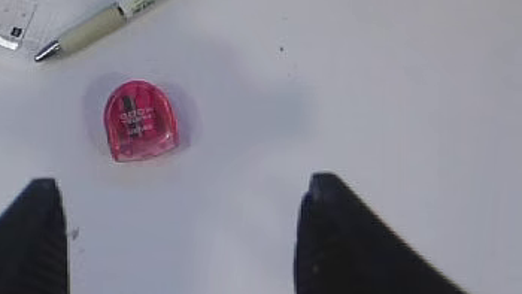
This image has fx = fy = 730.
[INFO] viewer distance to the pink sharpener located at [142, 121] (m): 0.379
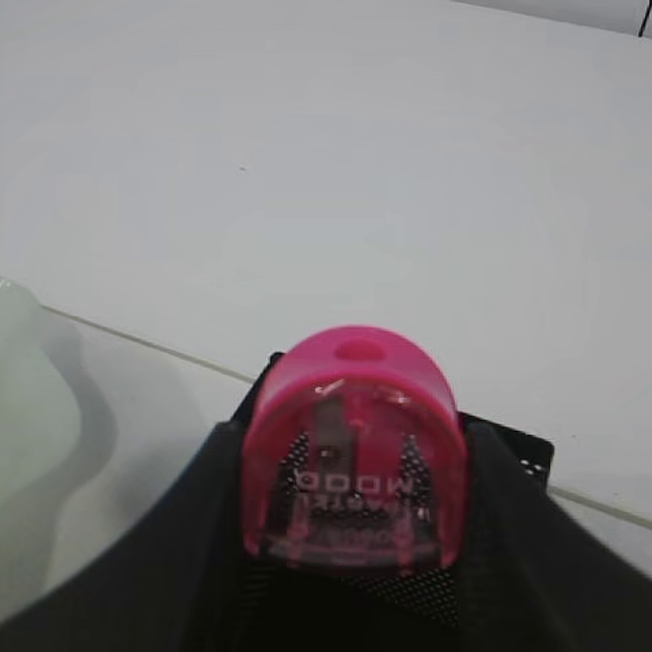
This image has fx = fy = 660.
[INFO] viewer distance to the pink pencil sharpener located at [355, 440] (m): 0.102
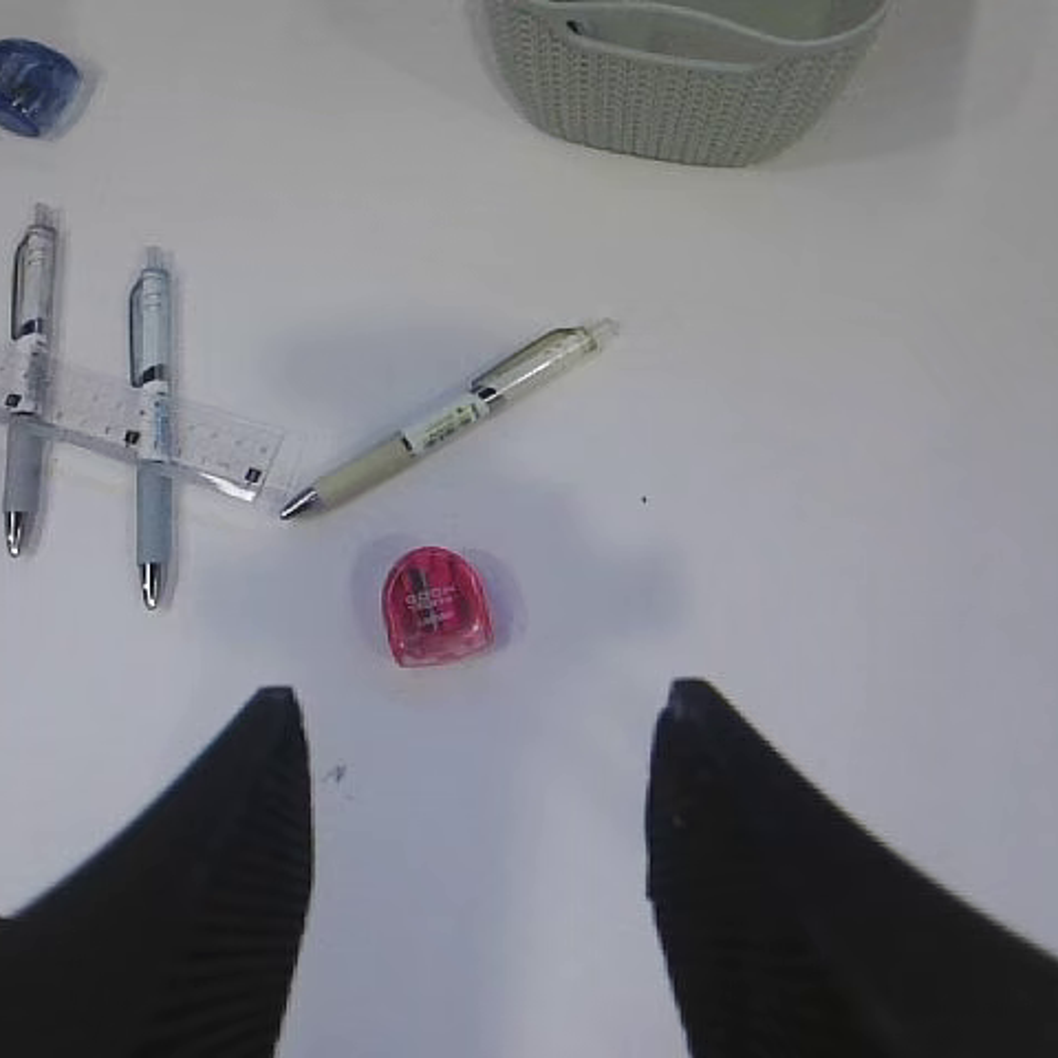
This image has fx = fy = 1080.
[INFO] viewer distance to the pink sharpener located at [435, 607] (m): 0.378
